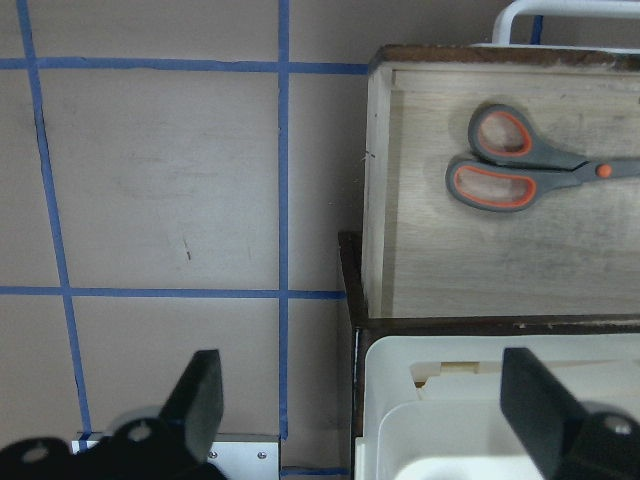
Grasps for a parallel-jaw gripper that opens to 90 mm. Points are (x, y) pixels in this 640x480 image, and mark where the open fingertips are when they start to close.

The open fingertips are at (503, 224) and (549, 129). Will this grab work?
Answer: Yes

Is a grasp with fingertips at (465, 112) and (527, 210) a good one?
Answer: No

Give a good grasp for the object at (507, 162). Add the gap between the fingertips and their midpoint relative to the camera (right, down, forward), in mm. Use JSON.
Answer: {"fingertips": [[476, 223], [548, 131]], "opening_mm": 85, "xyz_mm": [140, -46, 355]}

